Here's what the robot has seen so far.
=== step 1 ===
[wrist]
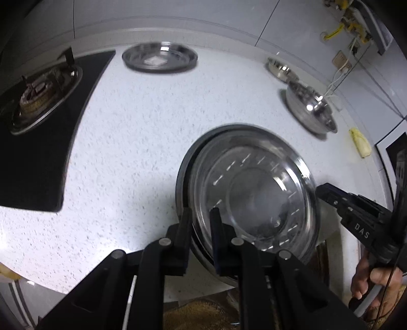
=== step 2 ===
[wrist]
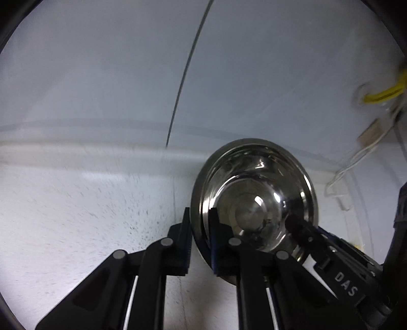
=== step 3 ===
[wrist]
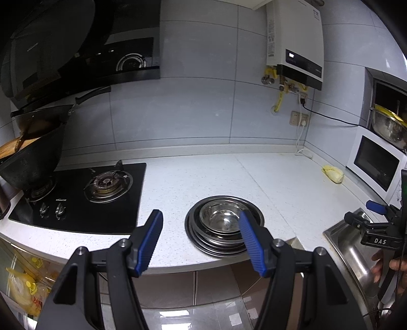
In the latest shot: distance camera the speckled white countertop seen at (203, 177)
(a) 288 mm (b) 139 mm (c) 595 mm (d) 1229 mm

(c) 595 mm

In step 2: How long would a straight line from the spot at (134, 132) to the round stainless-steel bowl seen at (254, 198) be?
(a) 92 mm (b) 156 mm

(b) 156 mm

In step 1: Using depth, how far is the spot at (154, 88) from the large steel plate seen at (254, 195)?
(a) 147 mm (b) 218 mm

(b) 218 mm

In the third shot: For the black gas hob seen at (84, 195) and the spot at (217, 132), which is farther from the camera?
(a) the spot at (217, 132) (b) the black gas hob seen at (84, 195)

(a) the spot at (217, 132)

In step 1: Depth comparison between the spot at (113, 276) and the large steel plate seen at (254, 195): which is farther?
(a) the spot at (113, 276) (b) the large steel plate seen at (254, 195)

(b) the large steel plate seen at (254, 195)

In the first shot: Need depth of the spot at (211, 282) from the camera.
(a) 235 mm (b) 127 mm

(b) 127 mm

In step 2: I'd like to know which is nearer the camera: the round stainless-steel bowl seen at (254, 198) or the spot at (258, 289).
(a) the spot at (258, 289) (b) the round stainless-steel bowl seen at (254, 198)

(a) the spot at (258, 289)

